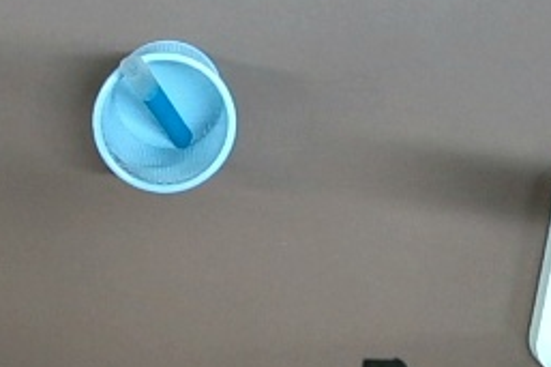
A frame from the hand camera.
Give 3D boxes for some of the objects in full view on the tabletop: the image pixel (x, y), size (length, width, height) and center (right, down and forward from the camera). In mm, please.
- light blue pen holder: [125, 134], [95, 88, 90], [-73, -47, 561] mm

